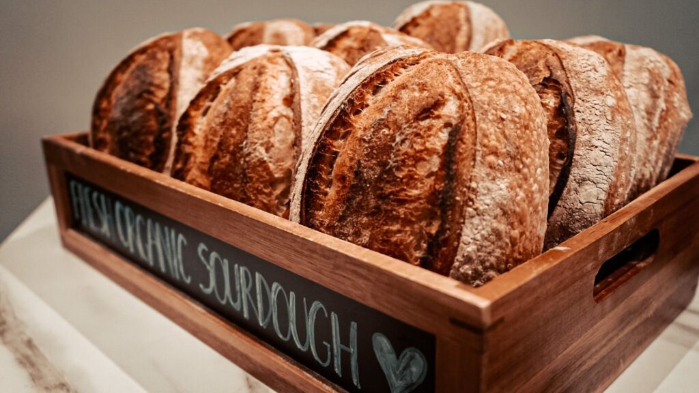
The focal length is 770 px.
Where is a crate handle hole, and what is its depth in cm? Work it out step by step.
Position in the image: (624, 265)
Opposite edges: (592, 295), (659, 233)
Size in the image = √((659 - 592)² + (295 - 233)²) = 91 px
Actual size ≈ 6.2 cm
Distance = focal length · actual size / size in the image = 770 · 6.2 / 91 = 52.5 cm
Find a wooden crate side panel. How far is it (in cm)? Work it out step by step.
Position in the image: (289, 245)
Opposite edges: (45, 144), (485, 322)
Size in the image = √((485 - 45)² + (322 - 144)²) = 475 px
Actual size ≈ 28.2 cm
Distance = focal length · actual size / size in the image = 770 · 28.2 / 475 = 45.7 cm
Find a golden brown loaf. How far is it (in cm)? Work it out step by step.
Position in the image: (431, 162)
Opposite edges: (311, 141), (546, 185)
Size in the image = √((546 - 311)² + (185 - 141)²) = 239 px
Actual size ≈ 14.0 cm
Distance = focal length · actual size / size in the image = 770 · 14.0 / 239 = 45.1 cm
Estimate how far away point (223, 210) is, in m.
0.518
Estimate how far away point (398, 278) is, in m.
0.406
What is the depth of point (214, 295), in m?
0.562
